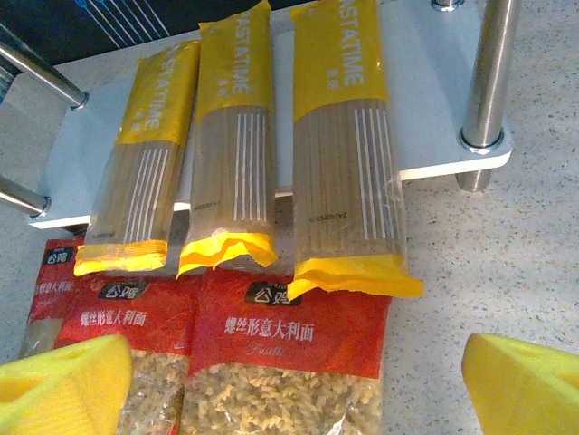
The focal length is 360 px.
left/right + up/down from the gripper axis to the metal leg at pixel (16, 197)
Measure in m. Left: 0.296 m and down: 0.071 m.
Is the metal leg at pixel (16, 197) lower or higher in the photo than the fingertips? Higher.
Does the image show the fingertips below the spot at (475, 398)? No.
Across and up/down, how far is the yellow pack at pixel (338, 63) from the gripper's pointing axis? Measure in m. Right: 0.038 m and up: 0.059 m.
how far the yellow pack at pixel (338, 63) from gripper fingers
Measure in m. 0.271 m.
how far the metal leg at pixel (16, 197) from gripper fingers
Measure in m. 0.413 m.
